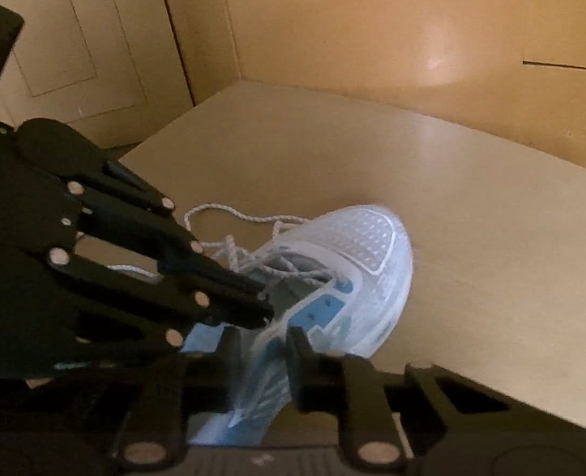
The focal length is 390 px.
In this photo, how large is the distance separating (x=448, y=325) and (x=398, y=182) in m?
0.16

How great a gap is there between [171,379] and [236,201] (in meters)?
0.31

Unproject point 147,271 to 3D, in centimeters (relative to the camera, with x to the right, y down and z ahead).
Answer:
(-12.5, 2.9, 32.8)

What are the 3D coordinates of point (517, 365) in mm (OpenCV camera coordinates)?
(152, 85, 230)

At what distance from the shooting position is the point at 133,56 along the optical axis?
91.6 cm

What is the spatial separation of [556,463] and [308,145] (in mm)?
421

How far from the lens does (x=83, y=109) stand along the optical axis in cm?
101.1

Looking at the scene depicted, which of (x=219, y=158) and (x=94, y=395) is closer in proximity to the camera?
(x=94, y=395)

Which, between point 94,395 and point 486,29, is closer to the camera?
point 94,395

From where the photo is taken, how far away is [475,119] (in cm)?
50.3

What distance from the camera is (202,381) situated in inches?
3.40

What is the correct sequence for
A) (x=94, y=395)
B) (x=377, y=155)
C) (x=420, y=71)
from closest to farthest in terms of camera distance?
(x=94, y=395) < (x=377, y=155) < (x=420, y=71)

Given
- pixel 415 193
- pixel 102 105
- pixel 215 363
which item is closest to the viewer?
pixel 215 363

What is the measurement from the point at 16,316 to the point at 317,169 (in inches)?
13.38

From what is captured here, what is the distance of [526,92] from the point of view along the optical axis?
1.521 feet

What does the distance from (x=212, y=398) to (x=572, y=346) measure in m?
0.27

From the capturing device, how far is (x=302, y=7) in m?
0.47

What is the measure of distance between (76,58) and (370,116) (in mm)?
863

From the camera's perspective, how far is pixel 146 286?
144 mm

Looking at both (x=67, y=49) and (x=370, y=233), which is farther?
(x=67, y=49)

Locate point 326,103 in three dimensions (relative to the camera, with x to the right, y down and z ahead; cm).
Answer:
(4.6, -17.8, 51.1)

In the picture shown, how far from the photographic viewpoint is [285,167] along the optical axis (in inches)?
16.31

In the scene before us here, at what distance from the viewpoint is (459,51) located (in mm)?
441
